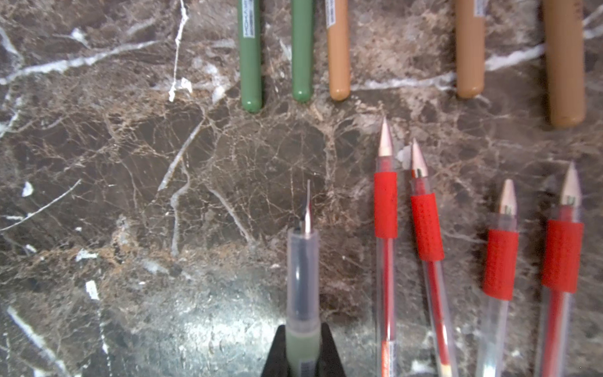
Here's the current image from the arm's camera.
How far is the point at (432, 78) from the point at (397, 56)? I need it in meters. Around 0.020 meters
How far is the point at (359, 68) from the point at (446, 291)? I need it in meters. Around 0.111 meters
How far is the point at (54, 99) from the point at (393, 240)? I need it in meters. Around 0.203 meters
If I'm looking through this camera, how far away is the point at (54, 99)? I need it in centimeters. Around 13.0 centimeters
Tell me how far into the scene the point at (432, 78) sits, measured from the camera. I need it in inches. Around 4.4 inches
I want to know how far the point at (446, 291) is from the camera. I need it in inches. Around 4.2 inches
